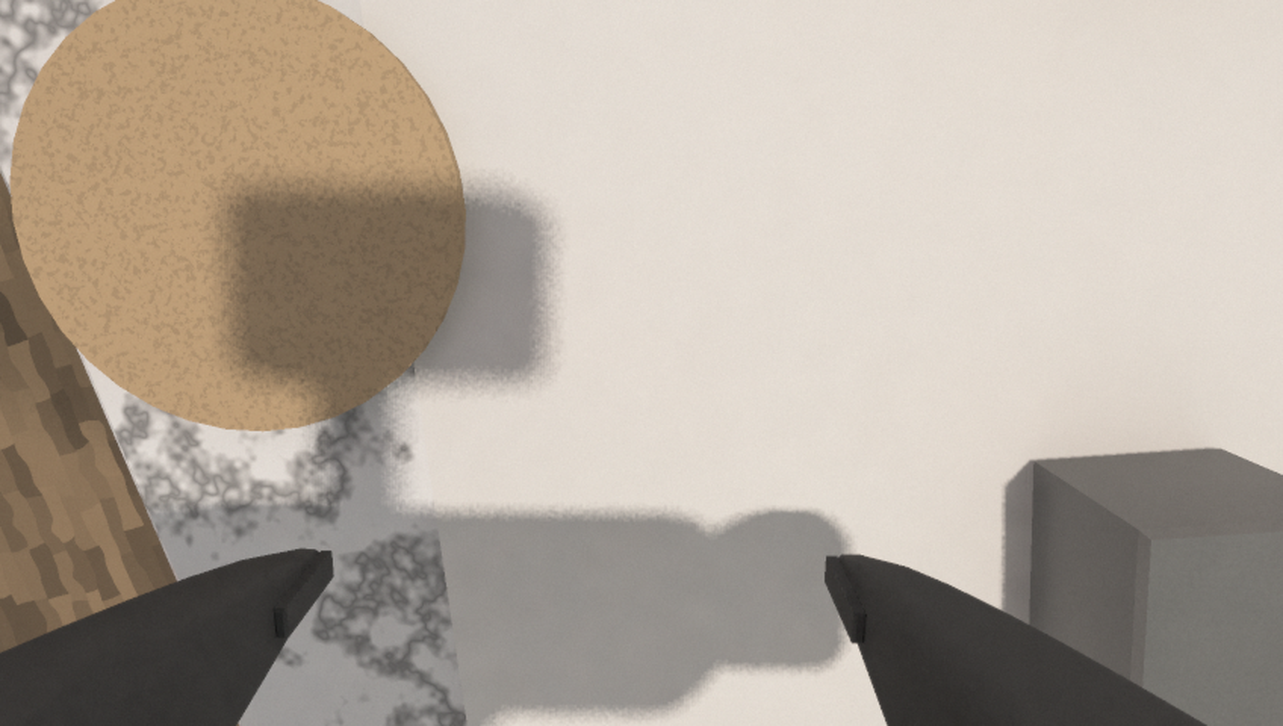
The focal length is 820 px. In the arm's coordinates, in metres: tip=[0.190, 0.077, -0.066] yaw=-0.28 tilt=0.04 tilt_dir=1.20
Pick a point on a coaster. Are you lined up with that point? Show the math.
Coaster: pixel (238, 207)
Going straight down, the gripper lands at: (589, 501)
Gap right in the image ≈ -0.069 m
Gap up in the image ≈ 0.062 m
Image right, in the arm's axes = (cos(yaw), sin(yaw)) = (cos(-0.28), sin(-0.28)) = (0.961, -0.276)
Image up, in the arm's axes = (-sin(yaw), cos(yaw)) = (0.276, 0.961)
Move = gap right × image right + gap up × image up = -0.069 × (0.961, -0.276) + 0.062 × (0.276, 0.961) = (-0.049, 0.079) m
New position = tip + move = (0.190, 0.077) + (-0.049, 0.079) = (0.141, 0.156) m
Length of the move = √((-0.049)² + 0.079²) = 0.093 m
Lined up (within 0.02 m)? 0.093 ≥ 0.02, so no
